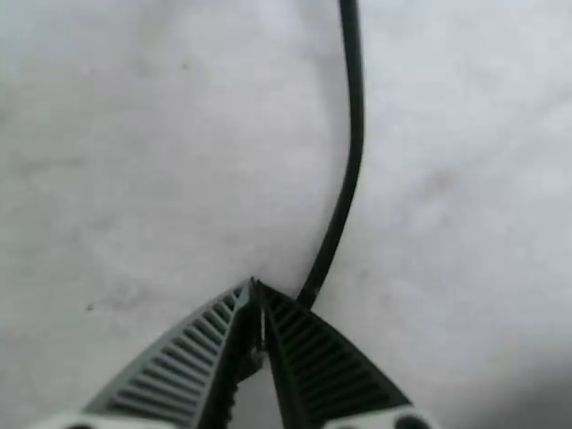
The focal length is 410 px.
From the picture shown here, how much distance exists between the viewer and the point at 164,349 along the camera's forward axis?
3.72 inches

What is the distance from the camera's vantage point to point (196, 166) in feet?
0.313

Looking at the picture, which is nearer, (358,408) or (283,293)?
(358,408)

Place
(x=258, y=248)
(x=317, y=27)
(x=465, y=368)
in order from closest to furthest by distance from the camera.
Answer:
(x=317, y=27) → (x=258, y=248) → (x=465, y=368)

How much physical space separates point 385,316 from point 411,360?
0.065 ft

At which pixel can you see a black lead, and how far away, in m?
(351, 178), 0.097 m

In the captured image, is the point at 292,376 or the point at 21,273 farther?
the point at 21,273

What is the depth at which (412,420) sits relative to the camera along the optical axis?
0.245ft

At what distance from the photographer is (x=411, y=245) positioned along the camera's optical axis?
0.349 feet

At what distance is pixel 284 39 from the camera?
0.082 meters

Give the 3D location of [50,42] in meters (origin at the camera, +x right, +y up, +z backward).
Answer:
(-0.047, 0.034, -0.083)

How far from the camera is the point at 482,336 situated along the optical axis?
0.121 m

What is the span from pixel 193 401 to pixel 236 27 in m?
0.075

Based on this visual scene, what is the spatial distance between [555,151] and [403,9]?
0.157 feet

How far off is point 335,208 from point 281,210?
1.3 centimetres

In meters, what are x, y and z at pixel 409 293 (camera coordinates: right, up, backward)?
(0.034, -0.022, -0.114)

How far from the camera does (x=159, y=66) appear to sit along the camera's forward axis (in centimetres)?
8.5

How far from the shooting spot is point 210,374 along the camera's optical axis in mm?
89
